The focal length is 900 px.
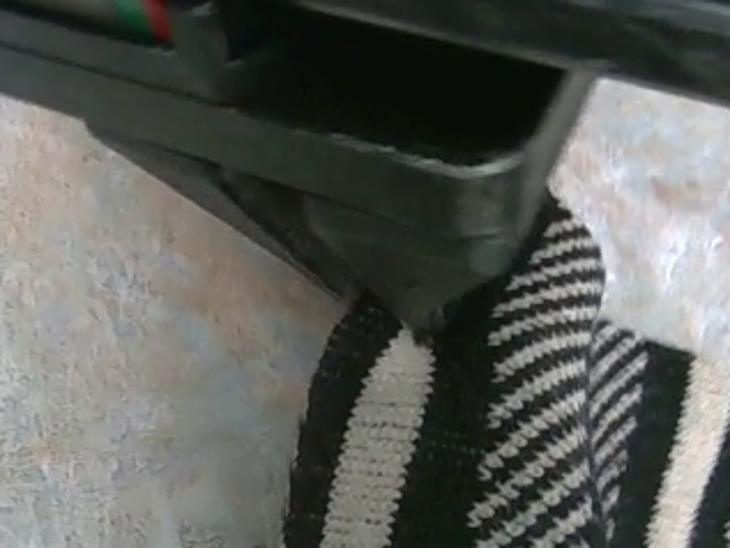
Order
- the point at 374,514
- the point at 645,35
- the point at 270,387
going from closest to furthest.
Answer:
1. the point at 645,35
2. the point at 374,514
3. the point at 270,387

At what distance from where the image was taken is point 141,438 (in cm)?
15.6

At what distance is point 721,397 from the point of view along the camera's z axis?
20.7cm

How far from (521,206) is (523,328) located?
7.9 cm

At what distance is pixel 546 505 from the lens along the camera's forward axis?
0.143 m

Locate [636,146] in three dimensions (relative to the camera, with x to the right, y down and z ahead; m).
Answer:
(0.069, -0.032, 0.244)

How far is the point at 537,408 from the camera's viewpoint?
15.0cm

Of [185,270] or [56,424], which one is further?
[185,270]

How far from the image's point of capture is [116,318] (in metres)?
0.163

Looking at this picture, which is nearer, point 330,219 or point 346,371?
point 330,219

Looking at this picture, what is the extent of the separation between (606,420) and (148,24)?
0.143 meters

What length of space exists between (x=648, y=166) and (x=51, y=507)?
171mm

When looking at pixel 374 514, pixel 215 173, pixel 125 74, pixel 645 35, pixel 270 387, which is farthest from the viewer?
pixel 270 387

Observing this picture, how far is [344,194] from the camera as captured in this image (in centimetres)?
8.3

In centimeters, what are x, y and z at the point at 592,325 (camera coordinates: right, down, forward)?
(4.0, 1.0, 16.7)

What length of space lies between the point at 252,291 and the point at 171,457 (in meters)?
0.038

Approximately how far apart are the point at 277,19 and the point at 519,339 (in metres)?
0.093

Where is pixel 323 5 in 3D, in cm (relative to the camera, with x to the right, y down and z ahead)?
(-0.3, -1.9, 6.7)

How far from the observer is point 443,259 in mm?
88

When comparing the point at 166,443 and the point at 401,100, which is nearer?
the point at 401,100

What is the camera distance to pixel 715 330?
0.751ft

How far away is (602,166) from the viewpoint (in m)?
0.236
